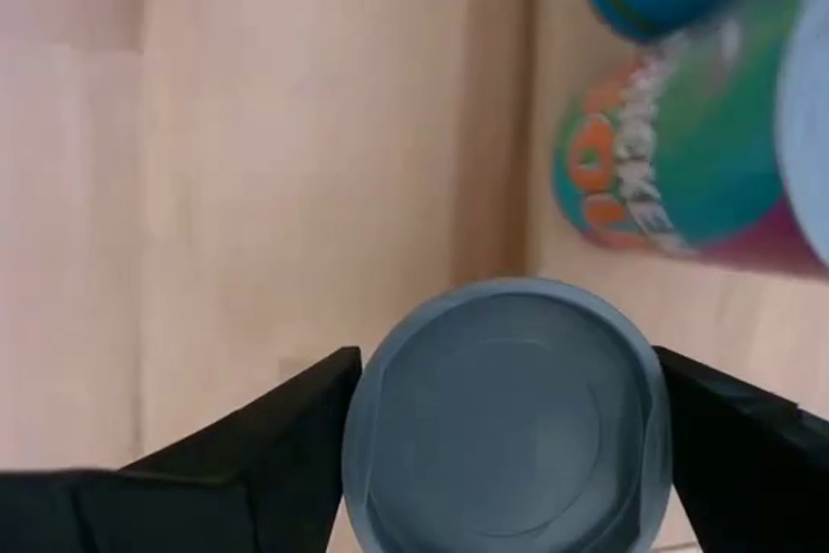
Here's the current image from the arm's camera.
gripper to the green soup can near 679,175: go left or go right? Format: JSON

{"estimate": "right"}

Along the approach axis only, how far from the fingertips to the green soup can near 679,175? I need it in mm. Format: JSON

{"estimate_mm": 19}

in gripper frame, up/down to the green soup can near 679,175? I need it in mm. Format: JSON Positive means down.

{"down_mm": -38}

